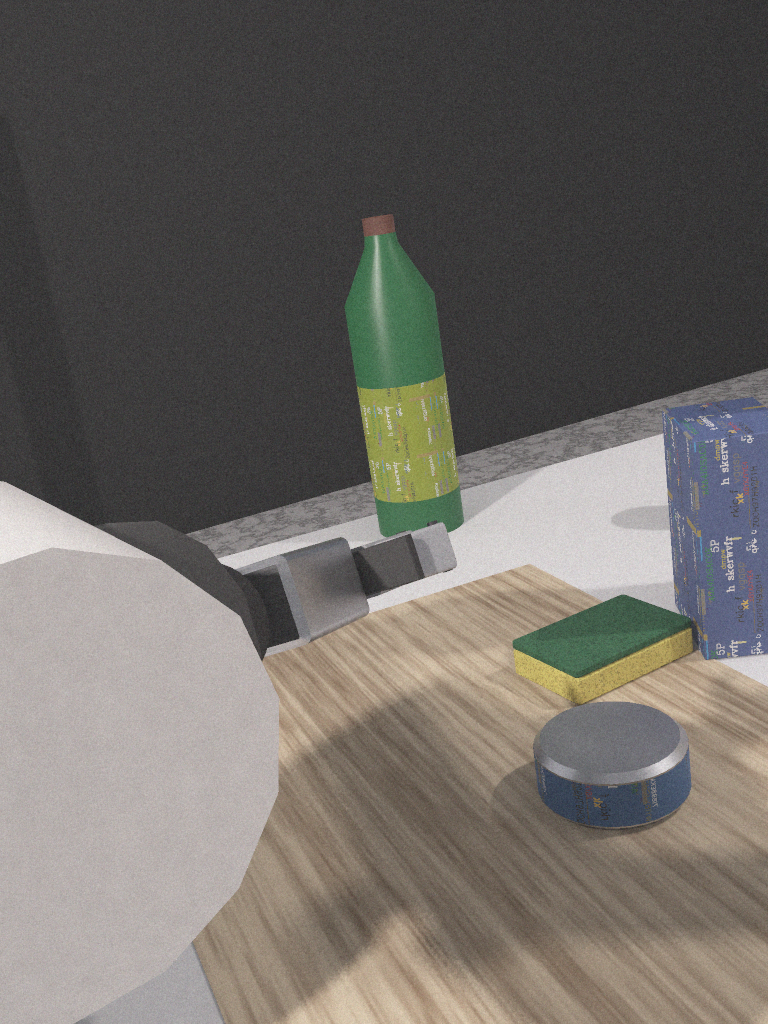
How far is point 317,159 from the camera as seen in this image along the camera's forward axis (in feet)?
11.094

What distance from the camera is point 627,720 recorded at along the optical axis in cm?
60.4

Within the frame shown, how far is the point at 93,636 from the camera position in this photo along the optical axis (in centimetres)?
22.5

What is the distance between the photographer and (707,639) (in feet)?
2.381

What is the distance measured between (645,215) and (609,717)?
3.717 metres

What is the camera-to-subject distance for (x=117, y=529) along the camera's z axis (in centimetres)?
31.2

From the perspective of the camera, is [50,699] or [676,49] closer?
[50,699]

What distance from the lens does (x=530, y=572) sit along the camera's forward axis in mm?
930

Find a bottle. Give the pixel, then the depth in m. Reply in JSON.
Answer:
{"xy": [402, 387], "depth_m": 1.011}

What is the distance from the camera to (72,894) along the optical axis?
232 millimetres

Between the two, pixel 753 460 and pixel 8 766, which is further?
pixel 753 460

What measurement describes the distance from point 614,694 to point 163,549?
464 mm

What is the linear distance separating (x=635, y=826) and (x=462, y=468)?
315.3 cm

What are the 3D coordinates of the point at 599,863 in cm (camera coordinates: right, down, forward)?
(11.0, 17.9, 54.3)

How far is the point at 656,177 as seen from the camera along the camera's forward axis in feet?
13.109

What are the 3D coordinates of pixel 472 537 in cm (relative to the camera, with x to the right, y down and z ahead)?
(8.7, 2.5, 104.1)

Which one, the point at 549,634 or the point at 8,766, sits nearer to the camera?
the point at 8,766

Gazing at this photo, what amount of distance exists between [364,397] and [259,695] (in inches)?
31.45

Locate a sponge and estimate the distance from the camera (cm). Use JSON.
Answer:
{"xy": [602, 647], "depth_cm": 71.4}
